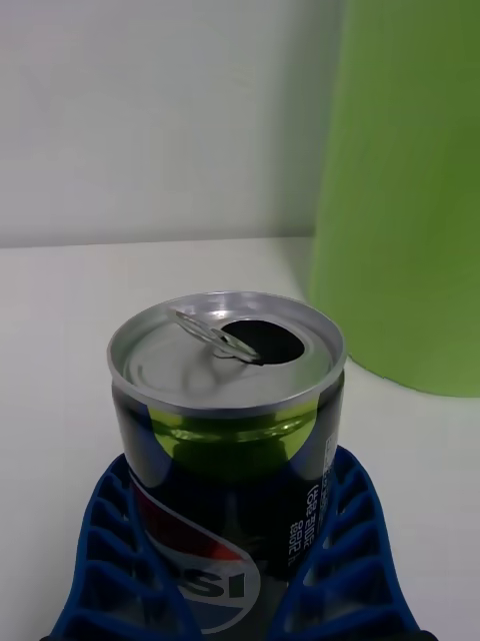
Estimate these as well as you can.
Which sits in front relative to the camera, the point at column 400, row 511 or the point at column 49, row 176? Answer: the point at column 400, row 511
Estimate the depth separation of the point at column 119, row 136 relative to the point at column 426, row 411. In cm, please. A rough figure will do. Answer: 6 centimeters
Which one is closer to the lens, the point at column 78, row 460 or the point at column 250, row 238, in this image? Answer: the point at column 78, row 460
I'd like the distance from the camera to the point at column 115, row 285. In cm, please. A rough figure will do. Answer: 27 centimeters
Any idea how far the point at column 119, row 136 is from the point at column 250, row 238 in cm? A rough figure will do. Answer: 12 centimeters
